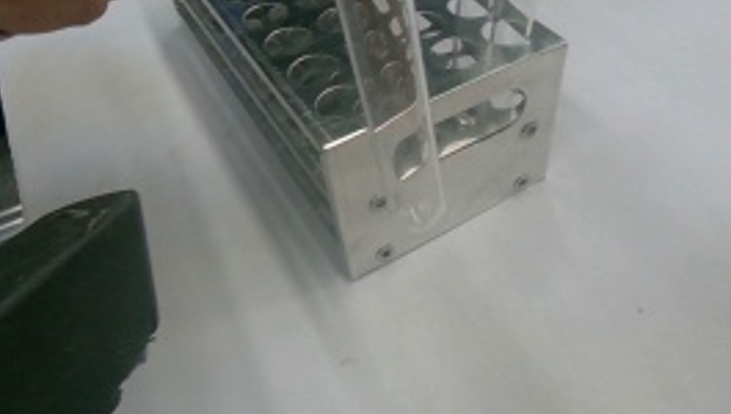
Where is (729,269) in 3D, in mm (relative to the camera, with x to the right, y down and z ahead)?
(144, 25, 228)

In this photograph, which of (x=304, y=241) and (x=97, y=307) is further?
(x=304, y=241)

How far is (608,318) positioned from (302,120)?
0.135 m

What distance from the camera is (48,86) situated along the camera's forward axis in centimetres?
36.9

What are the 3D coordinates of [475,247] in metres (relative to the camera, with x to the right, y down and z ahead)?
(0.047, 0.017, 0.251)

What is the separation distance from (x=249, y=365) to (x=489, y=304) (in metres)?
0.095

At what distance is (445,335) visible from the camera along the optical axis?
0.226m

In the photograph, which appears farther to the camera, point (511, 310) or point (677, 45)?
point (677, 45)

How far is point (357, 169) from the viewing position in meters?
0.206

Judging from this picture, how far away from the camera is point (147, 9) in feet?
1.359

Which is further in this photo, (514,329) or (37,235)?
(514,329)

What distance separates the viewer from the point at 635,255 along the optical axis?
0.238 metres

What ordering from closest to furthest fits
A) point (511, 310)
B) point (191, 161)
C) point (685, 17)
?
point (511, 310) < point (191, 161) < point (685, 17)

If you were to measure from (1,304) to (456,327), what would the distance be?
184 mm

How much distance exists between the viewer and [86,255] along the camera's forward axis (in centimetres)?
7.4

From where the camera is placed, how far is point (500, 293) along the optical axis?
235 millimetres

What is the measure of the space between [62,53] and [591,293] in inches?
13.71

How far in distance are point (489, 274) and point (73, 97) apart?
0.264 meters

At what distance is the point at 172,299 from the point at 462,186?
129 mm

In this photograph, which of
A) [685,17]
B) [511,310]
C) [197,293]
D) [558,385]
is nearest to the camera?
[558,385]

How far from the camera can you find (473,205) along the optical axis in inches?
10.00

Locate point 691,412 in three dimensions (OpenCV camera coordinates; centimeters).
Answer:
(11.0, 6.9, 19.4)

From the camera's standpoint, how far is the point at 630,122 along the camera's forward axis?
11.33 inches
